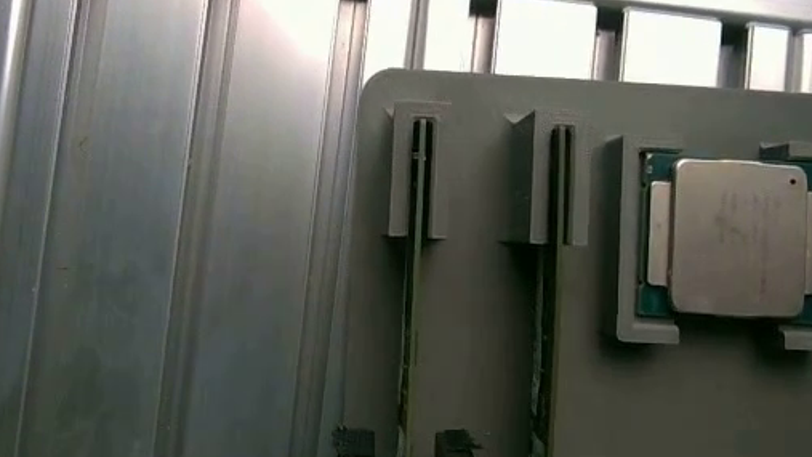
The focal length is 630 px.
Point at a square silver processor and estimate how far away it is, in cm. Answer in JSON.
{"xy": [739, 210], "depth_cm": 17.2}
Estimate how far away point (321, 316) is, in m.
0.188
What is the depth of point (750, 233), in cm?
17.1
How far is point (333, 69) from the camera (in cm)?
19.3
